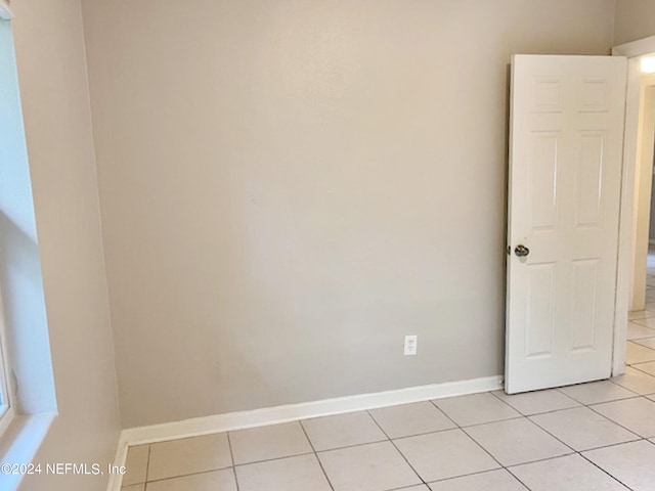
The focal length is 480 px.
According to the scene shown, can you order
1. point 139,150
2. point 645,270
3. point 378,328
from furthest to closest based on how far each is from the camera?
point 645,270, point 378,328, point 139,150

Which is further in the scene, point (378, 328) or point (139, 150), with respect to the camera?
point (378, 328)

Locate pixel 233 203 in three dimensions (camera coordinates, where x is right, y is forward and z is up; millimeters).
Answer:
(-487, 2520, 221)

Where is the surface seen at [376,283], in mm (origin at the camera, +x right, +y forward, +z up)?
(280, 2789, -221)

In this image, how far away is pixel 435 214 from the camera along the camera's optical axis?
2.82 meters

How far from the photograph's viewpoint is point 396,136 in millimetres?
2705

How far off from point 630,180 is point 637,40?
819 millimetres

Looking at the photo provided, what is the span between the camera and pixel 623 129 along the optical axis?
9.64 feet

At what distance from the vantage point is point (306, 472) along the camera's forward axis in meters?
2.26

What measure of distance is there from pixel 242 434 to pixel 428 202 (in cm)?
165

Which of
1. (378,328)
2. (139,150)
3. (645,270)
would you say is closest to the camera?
(139,150)

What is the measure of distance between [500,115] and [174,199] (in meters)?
1.92

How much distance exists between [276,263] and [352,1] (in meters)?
1.44

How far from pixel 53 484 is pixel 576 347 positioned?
114 inches

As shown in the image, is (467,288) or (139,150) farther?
(467,288)

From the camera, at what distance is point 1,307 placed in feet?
4.35

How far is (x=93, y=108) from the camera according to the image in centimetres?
229

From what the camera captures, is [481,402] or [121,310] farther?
[481,402]

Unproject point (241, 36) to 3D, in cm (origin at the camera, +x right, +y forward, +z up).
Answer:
(-43, 242, 104)

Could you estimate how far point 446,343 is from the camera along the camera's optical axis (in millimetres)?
2955

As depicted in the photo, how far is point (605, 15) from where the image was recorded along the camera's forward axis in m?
2.96

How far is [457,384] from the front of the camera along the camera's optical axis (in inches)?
118

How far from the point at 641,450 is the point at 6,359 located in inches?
106
